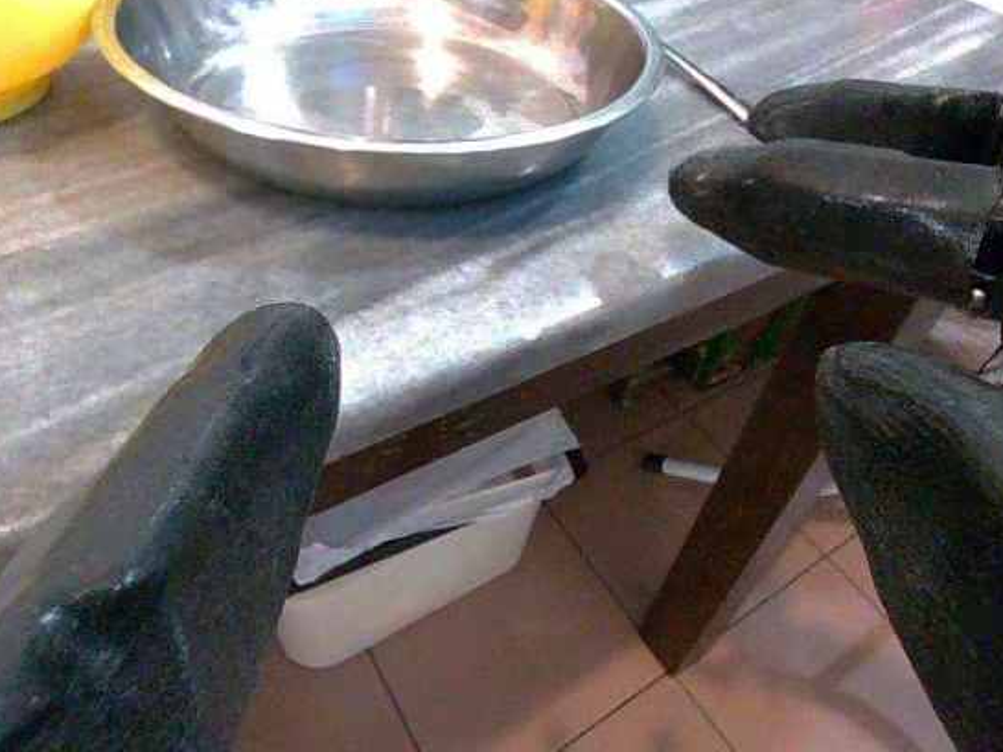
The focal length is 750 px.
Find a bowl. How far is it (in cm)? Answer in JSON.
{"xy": [374, 56], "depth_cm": 26.3}
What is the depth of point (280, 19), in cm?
25.4
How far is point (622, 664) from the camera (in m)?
0.856
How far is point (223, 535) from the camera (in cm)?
6.6
